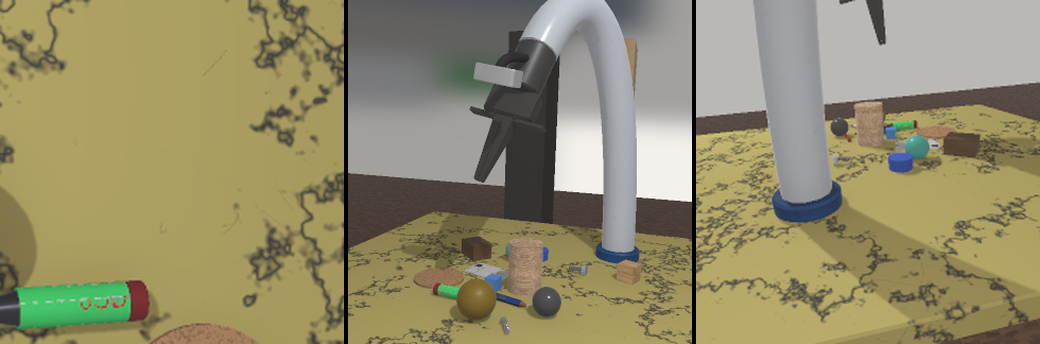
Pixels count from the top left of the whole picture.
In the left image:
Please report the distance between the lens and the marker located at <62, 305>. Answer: about 12.2 inches
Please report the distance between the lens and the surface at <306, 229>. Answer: about 14.9 inches
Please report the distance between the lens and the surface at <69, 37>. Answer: about 13.5 inches
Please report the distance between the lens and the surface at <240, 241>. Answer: about 14.3 inches
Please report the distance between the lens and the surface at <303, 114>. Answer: about 15.1 inches
